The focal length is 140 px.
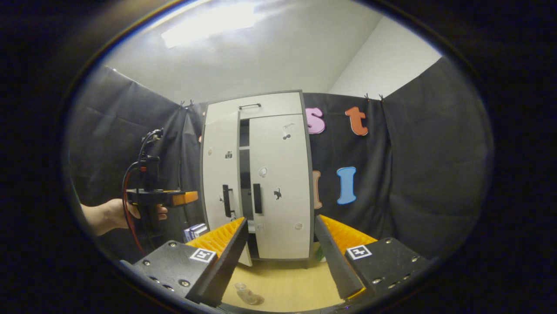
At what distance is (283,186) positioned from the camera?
22.90 inches

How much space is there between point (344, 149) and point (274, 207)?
2.354 ft

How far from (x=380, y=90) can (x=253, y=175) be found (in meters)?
1.675

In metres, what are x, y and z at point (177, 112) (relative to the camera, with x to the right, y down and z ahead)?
(-0.847, -0.447, 0.872)

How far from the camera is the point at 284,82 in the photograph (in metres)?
2.264

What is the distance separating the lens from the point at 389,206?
0.862 m

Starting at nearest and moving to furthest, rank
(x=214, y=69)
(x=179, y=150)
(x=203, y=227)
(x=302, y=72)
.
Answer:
(x=203, y=227)
(x=179, y=150)
(x=214, y=69)
(x=302, y=72)

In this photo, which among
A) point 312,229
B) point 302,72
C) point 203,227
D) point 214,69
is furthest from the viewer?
point 302,72

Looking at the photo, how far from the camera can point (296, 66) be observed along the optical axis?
1842 mm

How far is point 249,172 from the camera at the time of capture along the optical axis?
637mm

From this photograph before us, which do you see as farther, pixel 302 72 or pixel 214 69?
pixel 302 72

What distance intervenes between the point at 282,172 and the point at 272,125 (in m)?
0.248

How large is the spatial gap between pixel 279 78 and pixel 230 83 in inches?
35.49

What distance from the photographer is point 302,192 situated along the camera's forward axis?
1.880ft

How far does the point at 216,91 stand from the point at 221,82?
0.940ft

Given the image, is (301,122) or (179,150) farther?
(179,150)

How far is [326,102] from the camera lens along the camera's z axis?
1.030 metres

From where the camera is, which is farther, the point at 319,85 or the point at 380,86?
the point at 319,85

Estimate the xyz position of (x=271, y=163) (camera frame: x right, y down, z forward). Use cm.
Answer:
(-3.2, 1.8, 59.9)

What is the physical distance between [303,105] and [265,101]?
195 millimetres

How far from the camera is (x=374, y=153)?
0.939 m

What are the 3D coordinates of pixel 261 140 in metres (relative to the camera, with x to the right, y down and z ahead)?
(-0.080, -0.099, 0.617)

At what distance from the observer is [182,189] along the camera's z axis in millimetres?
879
